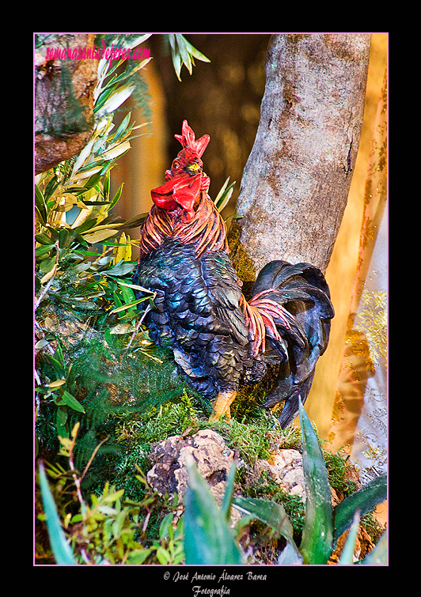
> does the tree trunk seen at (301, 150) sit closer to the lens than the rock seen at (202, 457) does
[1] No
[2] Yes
1
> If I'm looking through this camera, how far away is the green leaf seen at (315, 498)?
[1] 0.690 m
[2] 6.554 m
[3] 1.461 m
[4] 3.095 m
1
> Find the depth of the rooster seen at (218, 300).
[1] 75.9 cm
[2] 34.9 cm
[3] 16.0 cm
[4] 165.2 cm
1
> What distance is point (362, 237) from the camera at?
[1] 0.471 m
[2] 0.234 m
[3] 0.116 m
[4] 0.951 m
4
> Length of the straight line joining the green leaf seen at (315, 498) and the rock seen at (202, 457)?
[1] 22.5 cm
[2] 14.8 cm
2
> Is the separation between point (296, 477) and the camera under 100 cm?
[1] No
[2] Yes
2
